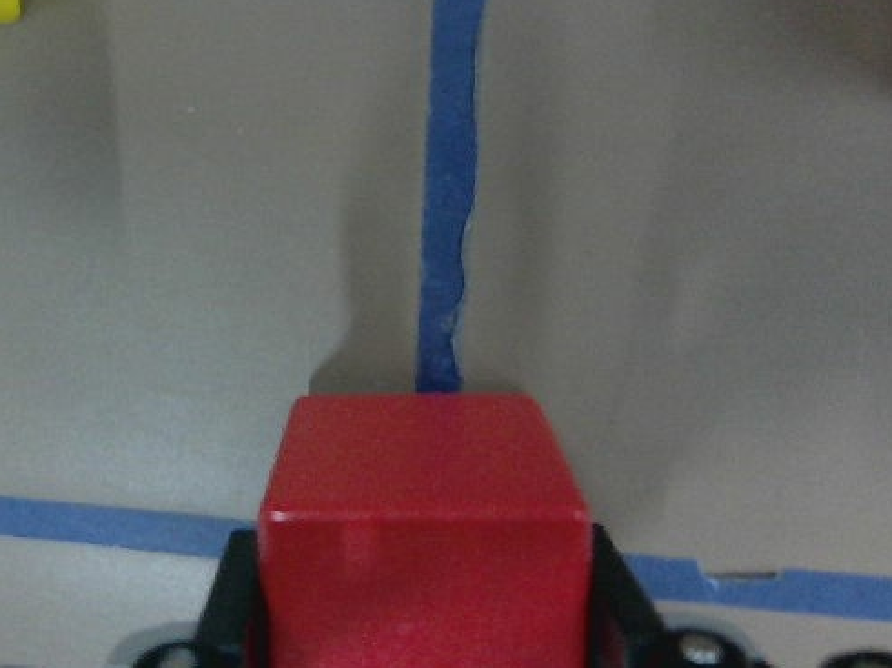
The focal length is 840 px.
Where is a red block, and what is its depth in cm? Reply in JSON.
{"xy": [426, 523], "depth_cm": 12.6}
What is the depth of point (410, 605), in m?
0.128
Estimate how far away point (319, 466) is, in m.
0.141
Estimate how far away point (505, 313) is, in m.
0.167
